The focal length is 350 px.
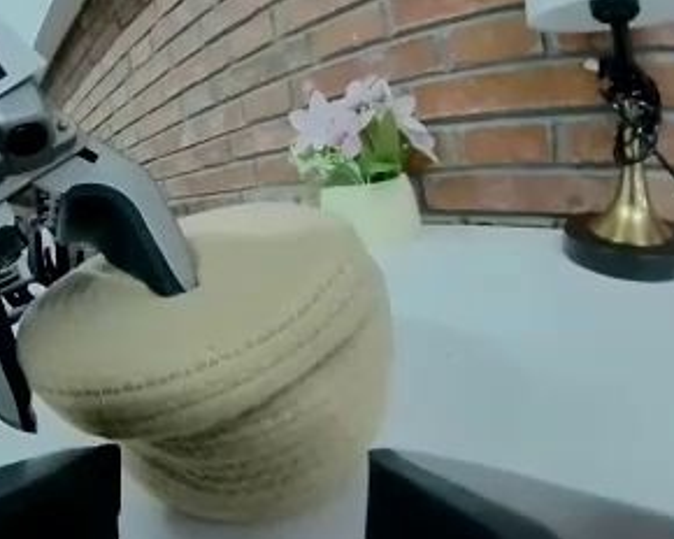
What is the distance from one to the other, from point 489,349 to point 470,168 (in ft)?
0.970

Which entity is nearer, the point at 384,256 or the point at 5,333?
the point at 5,333

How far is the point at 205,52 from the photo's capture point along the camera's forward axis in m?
0.602

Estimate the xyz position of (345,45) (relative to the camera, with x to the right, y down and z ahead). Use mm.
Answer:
(26, -319, 471)

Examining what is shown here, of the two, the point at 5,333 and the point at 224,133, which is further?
the point at 224,133

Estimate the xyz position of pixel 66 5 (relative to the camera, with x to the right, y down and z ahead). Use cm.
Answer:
(-67.1, -75.1, 63.8)

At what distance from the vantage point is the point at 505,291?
0.996ft

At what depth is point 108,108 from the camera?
877mm

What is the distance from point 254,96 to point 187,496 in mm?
631

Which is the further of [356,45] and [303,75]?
[303,75]

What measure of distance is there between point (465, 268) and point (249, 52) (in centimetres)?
50.4

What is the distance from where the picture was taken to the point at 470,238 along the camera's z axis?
0.431m

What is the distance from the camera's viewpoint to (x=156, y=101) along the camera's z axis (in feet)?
2.438

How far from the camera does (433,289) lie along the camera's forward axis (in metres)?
0.327

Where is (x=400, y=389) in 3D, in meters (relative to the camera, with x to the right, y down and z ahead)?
(0.040, 0.071, 0.211)

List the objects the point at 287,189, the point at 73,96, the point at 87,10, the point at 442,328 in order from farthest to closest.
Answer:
1. the point at 73,96
2. the point at 87,10
3. the point at 287,189
4. the point at 442,328

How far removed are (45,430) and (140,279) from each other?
0.498 ft

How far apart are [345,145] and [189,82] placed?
473mm

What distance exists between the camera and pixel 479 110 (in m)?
0.422

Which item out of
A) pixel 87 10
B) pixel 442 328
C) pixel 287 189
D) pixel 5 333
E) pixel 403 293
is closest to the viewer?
pixel 5 333

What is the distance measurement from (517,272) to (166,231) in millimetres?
304

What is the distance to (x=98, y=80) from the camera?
0.849m

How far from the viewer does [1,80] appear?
0.294 feet
